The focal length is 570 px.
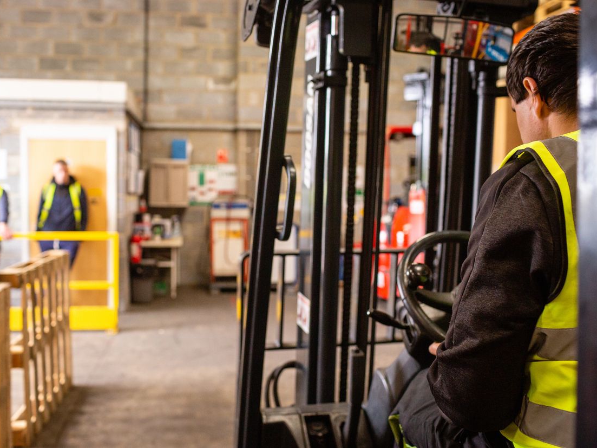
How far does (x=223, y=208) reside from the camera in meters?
9.69

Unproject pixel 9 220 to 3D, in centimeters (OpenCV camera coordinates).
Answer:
(-412, -5, 804)

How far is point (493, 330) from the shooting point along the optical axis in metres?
1.05

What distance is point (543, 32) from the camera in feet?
3.70

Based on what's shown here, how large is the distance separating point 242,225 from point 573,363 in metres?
8.87

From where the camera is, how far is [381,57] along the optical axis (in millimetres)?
2013

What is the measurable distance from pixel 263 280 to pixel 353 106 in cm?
75

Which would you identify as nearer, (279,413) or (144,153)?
(279,413)

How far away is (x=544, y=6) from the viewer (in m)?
5.44

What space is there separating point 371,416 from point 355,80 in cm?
123

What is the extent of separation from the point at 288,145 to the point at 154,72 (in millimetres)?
2758

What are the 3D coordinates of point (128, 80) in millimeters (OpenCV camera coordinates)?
(-3044, -2559, 10121)

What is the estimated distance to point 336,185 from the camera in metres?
2.51

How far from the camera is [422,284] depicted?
1687 millimetres

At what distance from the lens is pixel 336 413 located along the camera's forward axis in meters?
2.08

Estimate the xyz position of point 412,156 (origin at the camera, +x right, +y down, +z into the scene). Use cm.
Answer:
(210, -124, 1043)

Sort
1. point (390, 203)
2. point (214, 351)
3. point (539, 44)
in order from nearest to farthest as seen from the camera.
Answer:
1. point (539, 44)
2. point (214, 351)
3. point (390, 203)

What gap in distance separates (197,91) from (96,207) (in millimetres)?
3466

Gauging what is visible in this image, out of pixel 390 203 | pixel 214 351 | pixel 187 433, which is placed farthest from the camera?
pixel 390 203

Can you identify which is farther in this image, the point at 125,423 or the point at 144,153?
the point at 144,153

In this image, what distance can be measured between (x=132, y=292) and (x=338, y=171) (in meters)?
7.00

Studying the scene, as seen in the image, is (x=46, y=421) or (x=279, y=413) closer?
(x=279, y=413)

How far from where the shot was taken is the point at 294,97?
10687 millimetres
